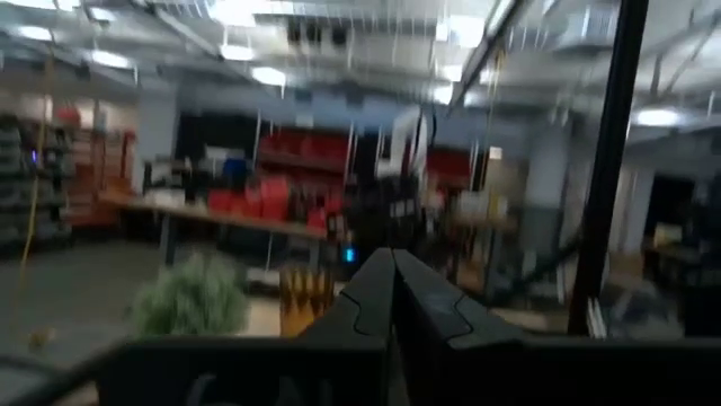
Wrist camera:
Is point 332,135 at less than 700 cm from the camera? yes
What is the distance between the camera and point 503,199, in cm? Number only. 212
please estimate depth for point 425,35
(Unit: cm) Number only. 348
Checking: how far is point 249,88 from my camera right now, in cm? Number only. 433
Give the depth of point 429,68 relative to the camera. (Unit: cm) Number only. 391
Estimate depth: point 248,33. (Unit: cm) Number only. 394
